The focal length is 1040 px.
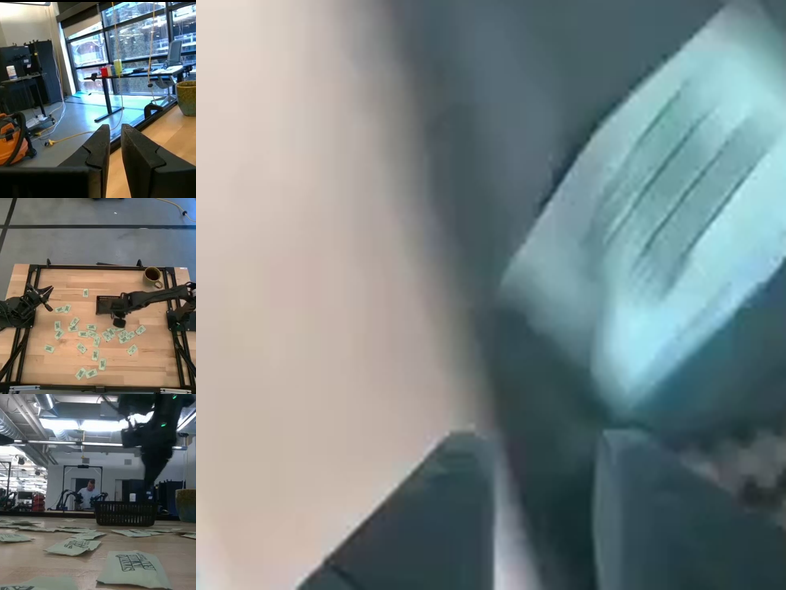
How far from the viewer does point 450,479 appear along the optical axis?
9.1 cm

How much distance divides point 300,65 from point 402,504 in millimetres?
116

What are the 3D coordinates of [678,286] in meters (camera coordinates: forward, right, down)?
(0.188, 0.033, -0.001)

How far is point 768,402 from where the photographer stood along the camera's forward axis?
0.635 ft

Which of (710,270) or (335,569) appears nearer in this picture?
(335,569)

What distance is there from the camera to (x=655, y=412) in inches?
7.53

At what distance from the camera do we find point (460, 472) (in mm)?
95

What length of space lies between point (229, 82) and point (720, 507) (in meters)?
0.126

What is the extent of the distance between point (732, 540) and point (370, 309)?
0.377 feet

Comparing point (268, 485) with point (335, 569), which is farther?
point (268, 485)

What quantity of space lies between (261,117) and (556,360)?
0.223ft

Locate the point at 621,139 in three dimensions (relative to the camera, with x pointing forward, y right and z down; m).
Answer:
(0.187, 0.023, -0.028)

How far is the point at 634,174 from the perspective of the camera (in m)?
0.187

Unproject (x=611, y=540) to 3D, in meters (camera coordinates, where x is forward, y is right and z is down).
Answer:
(0.094, 0.011, 0.022)

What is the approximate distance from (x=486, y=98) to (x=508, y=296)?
0.116ft

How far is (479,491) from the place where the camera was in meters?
0.095

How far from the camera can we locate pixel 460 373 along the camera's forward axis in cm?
18.8

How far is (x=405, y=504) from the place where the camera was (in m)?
0.083

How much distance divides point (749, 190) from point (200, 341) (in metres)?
0.102

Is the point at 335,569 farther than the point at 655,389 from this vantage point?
No

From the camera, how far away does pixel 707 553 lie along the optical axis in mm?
77
